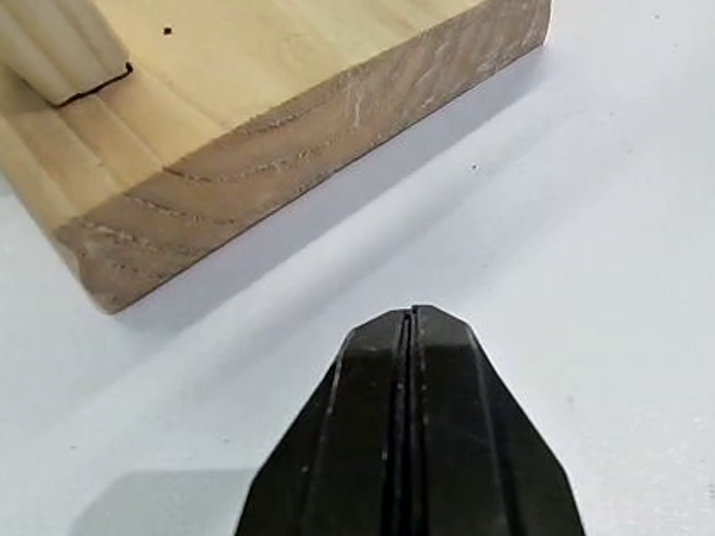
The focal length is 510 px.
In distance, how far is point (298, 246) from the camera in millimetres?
131

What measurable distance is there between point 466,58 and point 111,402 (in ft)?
0.426

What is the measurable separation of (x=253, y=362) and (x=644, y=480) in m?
0.082

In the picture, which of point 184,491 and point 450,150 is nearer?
point 184,491

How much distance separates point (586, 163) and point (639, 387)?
68 millimetres

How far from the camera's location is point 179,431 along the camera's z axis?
0.103 meters

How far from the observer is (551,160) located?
146 mm

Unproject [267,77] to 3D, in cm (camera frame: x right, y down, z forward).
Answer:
(-2.1, -4.5, 12.5)

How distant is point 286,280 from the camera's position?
12.5 cm

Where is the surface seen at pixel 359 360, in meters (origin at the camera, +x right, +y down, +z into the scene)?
(0.000, 0.015, 0.081)

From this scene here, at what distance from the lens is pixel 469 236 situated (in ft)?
0.433

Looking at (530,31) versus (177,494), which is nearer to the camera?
(177,494)

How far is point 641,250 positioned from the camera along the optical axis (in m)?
0.125

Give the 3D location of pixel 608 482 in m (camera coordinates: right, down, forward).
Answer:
(0.048, 0.041, 0.094)

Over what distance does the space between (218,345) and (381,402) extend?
0.180ft

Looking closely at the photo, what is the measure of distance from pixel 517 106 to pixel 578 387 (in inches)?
3.68

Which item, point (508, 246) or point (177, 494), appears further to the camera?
point (508, 246)

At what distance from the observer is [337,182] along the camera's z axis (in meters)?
0.144

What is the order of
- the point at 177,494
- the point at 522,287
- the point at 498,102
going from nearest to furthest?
1. the point at 177,494
2. the point at 522,287
3. the point at 498,102

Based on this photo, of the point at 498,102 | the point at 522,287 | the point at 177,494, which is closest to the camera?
the point at 177,494

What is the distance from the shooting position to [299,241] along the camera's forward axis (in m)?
0.132

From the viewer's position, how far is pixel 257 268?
12.7cm

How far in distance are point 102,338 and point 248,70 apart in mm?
70
